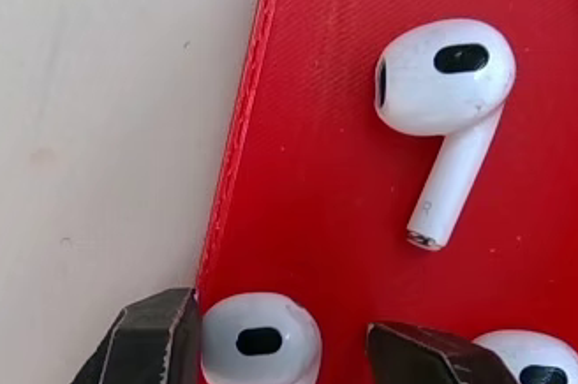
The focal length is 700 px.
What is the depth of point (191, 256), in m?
0.104
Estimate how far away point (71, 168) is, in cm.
10.0
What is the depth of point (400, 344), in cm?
10.1
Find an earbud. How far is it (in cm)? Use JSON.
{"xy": [446, 74], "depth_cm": 8.7}
